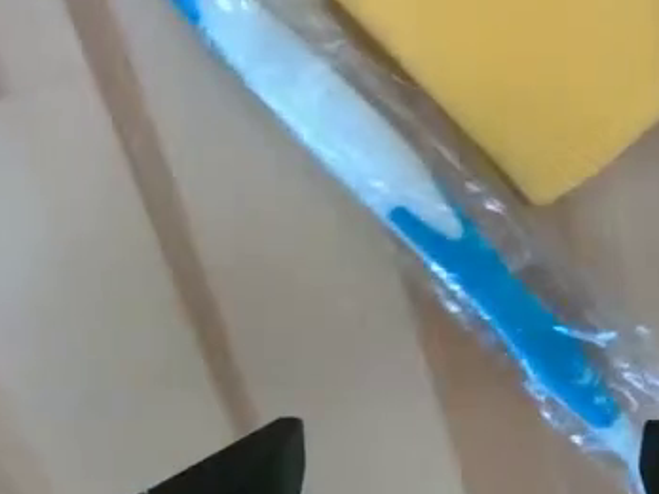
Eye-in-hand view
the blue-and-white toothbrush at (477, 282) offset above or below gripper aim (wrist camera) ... up: 26 millimetres
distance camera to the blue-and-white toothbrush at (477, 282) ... 113 millimetres
